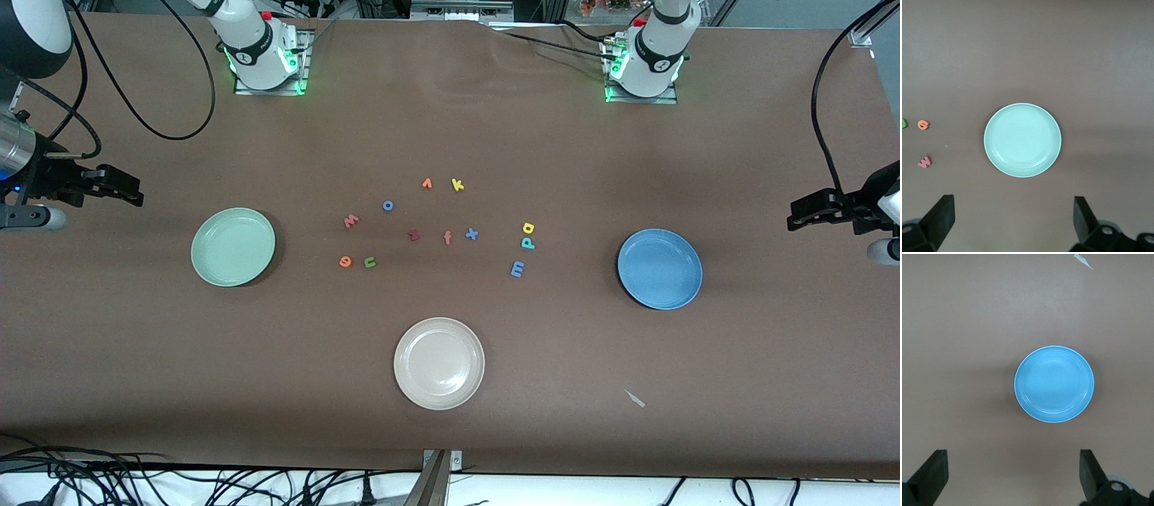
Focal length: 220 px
### How far is the blue plate at pixel (1054, 383) from where the picture was taken in inches? Reply in plain English.
Around 22.5in.

### Sideways, where's the blue plate at pixel (1054, 383) compared to the fingertips in inches? Reply in plain English.
My estimate is 3.0in to the right.

